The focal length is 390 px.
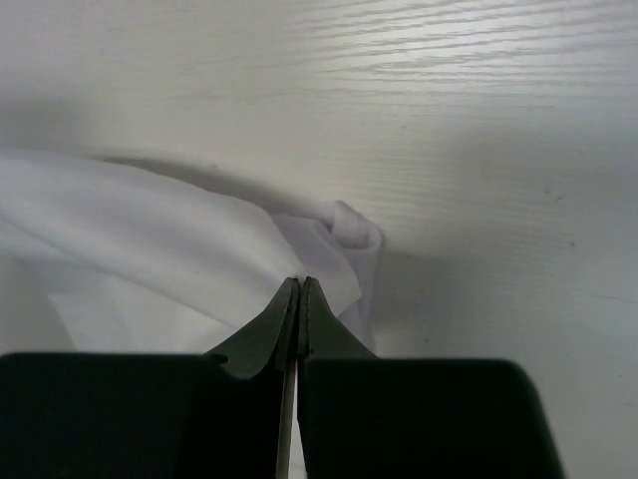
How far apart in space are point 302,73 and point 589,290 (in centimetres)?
17.7

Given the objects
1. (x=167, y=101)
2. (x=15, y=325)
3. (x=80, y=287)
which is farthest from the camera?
(x=15, y=325)

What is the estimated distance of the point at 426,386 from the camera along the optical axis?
0.106 feet

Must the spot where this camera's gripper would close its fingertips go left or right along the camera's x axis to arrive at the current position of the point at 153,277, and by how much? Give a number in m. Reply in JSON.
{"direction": "left", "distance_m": 0.072}

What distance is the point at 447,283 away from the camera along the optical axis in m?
0.208

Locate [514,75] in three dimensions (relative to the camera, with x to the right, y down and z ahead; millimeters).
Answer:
(85, -74, 167)

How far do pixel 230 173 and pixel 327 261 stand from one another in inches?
3.49

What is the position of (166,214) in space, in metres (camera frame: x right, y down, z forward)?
(-0.072, -0.015, 0.183)

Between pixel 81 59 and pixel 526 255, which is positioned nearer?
pixel 526 255

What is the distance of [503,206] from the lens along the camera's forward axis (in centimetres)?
18.6

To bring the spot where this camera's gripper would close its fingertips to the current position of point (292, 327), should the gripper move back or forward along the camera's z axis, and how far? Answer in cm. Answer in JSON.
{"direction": "back", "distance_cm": 5.0}

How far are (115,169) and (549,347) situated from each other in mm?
240

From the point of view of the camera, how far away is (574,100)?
16.2 cm

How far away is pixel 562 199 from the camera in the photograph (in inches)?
6.92

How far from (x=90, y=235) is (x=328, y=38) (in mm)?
151

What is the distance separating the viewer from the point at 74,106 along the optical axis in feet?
0.864

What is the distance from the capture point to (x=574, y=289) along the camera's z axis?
0.611 ft

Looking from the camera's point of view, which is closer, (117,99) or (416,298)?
(416,298)

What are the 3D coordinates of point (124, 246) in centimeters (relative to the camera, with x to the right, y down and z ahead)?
(-9.3, 0.1, 18.5)

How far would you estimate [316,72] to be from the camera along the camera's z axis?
19.8 cm

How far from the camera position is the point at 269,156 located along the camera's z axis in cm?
22.2

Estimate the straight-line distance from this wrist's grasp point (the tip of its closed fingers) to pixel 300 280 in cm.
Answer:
0.6

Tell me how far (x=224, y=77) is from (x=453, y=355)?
0.664 feet

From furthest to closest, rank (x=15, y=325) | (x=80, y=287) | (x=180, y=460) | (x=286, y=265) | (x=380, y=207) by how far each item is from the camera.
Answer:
(x=15, y=325) → (x=80, y=287) → (x=380, y=207) → (x=286, y=265) → (x=180, y=460)

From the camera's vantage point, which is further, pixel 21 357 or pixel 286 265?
pixel 286 265

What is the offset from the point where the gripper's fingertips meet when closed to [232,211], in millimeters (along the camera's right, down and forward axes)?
(-33, -32, 29)
